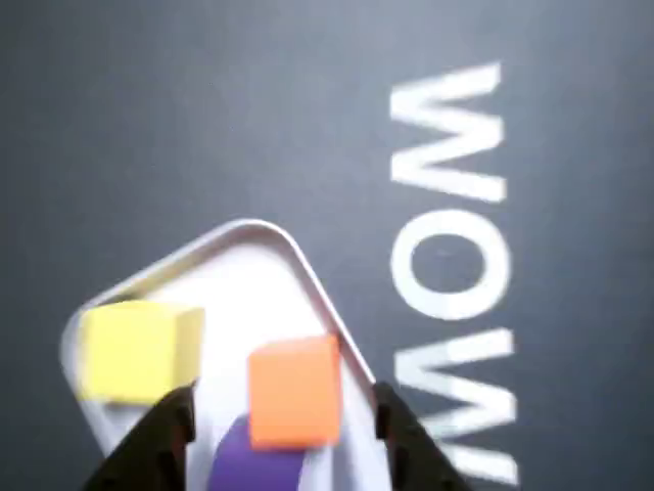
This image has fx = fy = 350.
Query: I need to know which of point x=444, y=166 and the orange block at x=294, y=390 is farther from the camera.
Result: point x=444, y=166
Query: Along the camera's optical axis, how much farther is point x=234, y=346 than the yellow block at x=137, y=349? Report lengths in centimetres. Digits only.
Result: 2.7
Query: What distance is point x=480, y=17 from the camera at? Report lengths in centimetres. Digits only.
Result: 14.6
